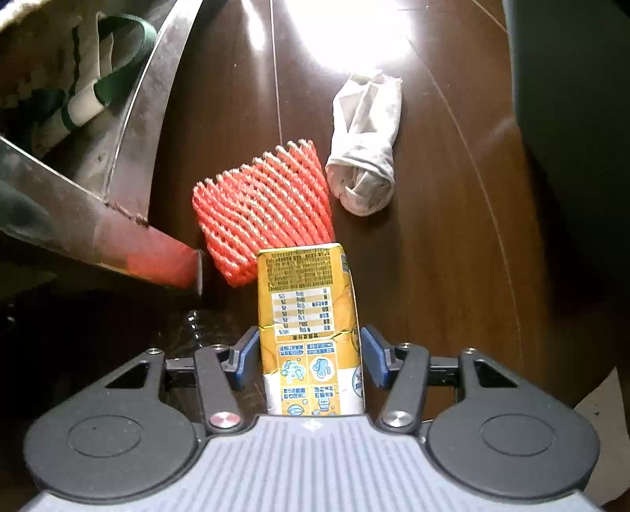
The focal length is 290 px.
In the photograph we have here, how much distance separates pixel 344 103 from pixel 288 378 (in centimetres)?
18.0

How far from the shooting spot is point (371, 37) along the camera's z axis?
0.23 metres

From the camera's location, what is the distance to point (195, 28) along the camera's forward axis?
31.2 cm

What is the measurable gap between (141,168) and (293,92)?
16.0cm

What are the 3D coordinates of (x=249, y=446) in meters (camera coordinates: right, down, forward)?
(-0.013, 0.037, 0.050)

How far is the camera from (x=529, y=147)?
17.3 cm

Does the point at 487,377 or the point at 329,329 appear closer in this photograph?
the point at 487,377

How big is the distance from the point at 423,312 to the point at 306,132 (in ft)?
0.52

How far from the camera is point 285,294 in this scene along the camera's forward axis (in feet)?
0.41

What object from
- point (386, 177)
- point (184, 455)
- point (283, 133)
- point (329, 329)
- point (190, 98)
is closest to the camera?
point (184, 455)

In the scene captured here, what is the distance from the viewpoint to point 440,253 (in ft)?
0.57

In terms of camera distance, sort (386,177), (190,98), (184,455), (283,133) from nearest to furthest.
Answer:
(184,455) < (386,177) < (283,133) < (190,98)

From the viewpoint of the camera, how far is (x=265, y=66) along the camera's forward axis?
0.814 feet

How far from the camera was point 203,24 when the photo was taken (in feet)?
1.02

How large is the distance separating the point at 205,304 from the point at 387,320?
12.3 centimetres

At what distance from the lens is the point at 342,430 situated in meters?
0.06

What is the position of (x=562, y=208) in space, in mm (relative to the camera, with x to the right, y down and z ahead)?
(184, -40, 155)

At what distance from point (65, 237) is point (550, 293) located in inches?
10.19

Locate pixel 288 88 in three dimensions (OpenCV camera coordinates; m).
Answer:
(-0.021, -0.157, 0.232)

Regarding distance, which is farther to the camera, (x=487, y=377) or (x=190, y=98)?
(x=190, y=98)

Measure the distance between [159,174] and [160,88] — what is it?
0.11 meters

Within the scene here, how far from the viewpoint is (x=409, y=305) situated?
0.17 meters
